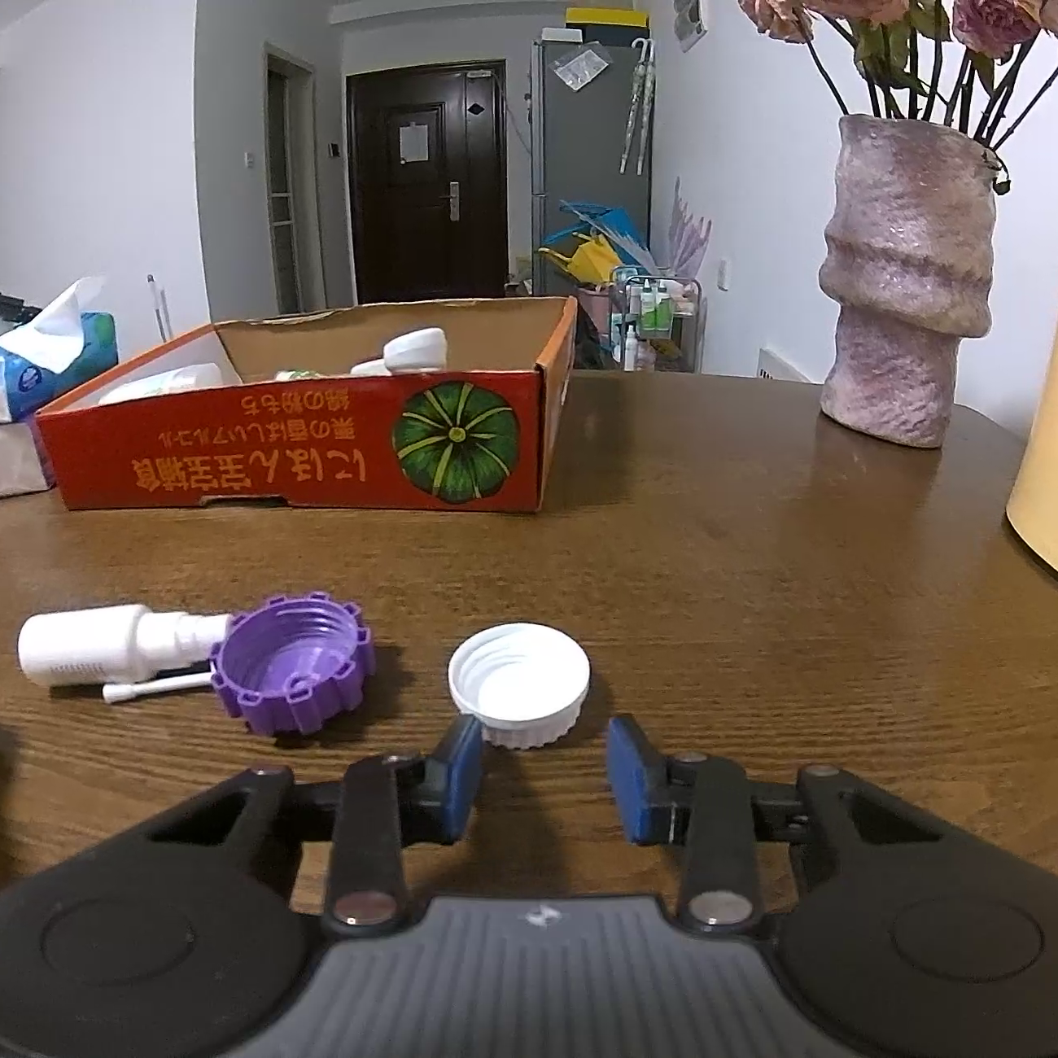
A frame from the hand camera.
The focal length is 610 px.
- To pick up the round white plastic screw cap located at (x=518, y=680), how wide is it across? Answer in millimetres. No need to be exact.
= 38
- From this vantage point, how far off is the bigger purple ridged plastic cap located at (x=290, y=664)? Answer in millimetres. No need to be exact.
= 194
- Determine the distance from the white plastic spray bottle located at (x=87, y=648) to the brown wooden worktop located at (x=748, y=611). Answer in millimetres. No need to be exact.
= 249
- Which is nearer to us in this shot, the white plastic spray bottle located at (x=87, y=648) or the brown wooden worktop located at (x=748, y=611)?
= white plastic spray bottle
- the depth at the round white plastic screw cap located at (x=518, y=680)? Answer in millimetres. No need to be exact.
= 164
